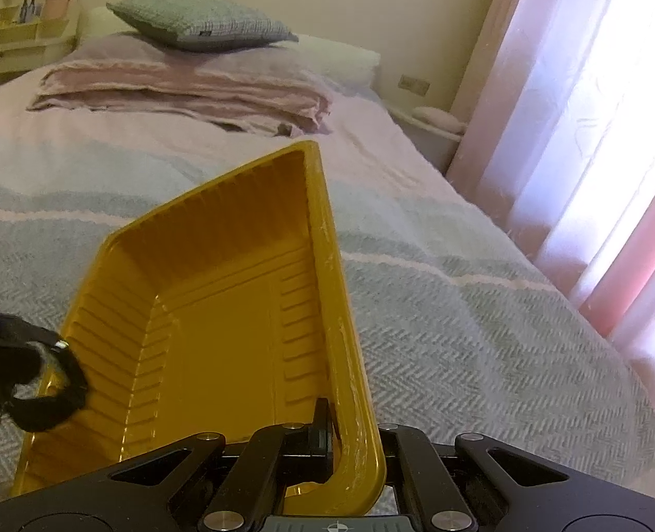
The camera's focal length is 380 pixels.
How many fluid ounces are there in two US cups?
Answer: Two US cups hold 16 US fluid ounces.
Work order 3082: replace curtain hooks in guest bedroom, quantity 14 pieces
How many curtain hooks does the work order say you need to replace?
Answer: The work order calls for 14 curtain hooks.
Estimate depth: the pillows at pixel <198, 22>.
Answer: 73.5 centimeters
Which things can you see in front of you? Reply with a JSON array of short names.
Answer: ["yellow plastic bin", "bed", "bedspread", "pillows", "curtains", "bedside table", "wall outlet", "black gripper"]
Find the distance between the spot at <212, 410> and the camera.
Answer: 19.5 centimeters
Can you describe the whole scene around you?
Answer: You are in a bedroom, with your black gripper at a yellow plastic bin in front of a bed. The bed has a grey and pale pink striped cover, with folded bedding and a cushion at its head. Light comes through sheer pinkish curtains on the right.
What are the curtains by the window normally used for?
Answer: Blocking light and giving privacy.
